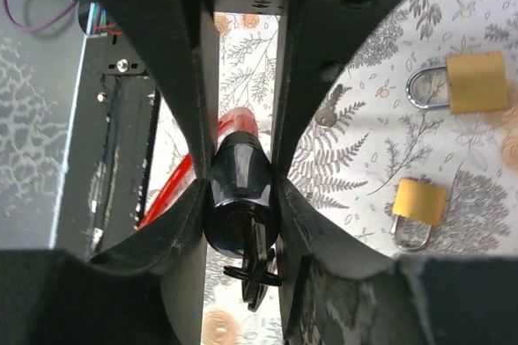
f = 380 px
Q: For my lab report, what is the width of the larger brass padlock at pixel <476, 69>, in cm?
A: My estimate is 4.7 centimeters.
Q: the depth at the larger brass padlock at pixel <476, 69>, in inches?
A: The depth is 11.9 inches.
